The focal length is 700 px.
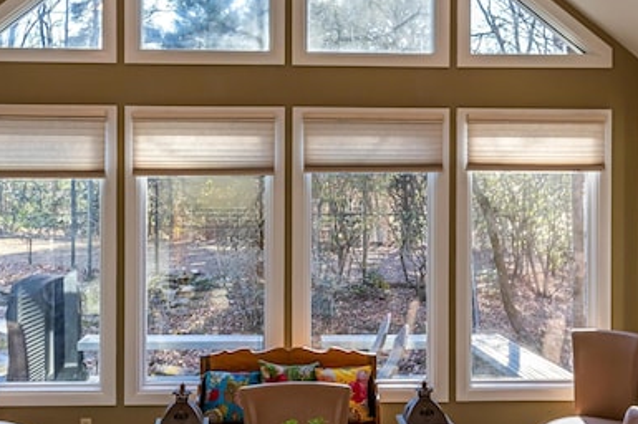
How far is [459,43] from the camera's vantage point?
4.66 metres

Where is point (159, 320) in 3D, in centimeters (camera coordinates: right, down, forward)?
(-105, 72, 460)

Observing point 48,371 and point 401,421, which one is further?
point 48,371

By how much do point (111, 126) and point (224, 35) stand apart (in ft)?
3.07

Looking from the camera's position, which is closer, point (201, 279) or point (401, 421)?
point (401, 421)

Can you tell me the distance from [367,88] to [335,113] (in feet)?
0.90

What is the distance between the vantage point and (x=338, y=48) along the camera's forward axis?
4637mm

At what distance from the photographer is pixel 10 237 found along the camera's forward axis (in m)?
4.56

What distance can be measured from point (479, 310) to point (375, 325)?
0.71 m

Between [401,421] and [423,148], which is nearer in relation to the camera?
[401,421]

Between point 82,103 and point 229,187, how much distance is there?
108cm

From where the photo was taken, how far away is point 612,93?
15.5ft

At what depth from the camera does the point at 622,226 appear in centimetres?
470

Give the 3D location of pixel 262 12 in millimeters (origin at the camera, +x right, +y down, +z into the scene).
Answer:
(-369, -1300, 4617)

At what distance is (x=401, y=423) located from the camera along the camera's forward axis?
2.28 meters

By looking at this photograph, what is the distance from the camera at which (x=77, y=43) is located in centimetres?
453

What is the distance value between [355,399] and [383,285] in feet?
2.69

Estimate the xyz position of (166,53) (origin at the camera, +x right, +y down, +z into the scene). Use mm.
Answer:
(-979, -1013, 4524)

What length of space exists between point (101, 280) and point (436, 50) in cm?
264

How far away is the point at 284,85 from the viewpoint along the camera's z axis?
4.58 metres

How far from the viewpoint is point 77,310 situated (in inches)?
179
